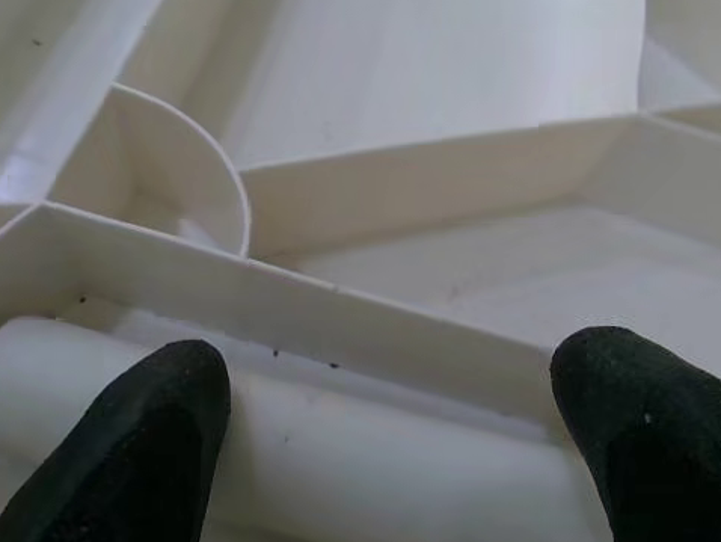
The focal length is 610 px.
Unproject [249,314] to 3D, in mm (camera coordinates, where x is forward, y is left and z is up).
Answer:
(118, 22, -9)

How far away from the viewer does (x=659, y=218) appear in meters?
0.178

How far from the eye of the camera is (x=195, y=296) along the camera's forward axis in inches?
4.59

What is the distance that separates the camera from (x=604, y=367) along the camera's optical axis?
0.281 feet

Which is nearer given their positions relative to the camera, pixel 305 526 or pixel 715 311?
pixel 305 526

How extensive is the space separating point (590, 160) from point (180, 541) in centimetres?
14.3

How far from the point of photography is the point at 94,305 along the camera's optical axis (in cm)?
12.8

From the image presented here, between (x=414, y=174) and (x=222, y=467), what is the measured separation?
0.275 ft

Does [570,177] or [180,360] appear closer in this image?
[180,360]

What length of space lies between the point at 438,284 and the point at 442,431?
0.052 meters

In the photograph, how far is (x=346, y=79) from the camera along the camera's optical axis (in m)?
0.183

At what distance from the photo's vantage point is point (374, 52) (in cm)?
19.2

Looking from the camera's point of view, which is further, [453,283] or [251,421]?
[453,283]

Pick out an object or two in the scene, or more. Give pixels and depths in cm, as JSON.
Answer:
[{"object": "loose white leg", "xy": [362, 462], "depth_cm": 9.6}]

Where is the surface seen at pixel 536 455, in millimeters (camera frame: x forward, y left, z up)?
(102, -29, -31)

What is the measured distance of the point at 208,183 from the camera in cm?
13.0

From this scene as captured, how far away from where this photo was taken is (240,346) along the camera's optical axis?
0.125 metres

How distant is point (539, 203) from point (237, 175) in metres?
0.089
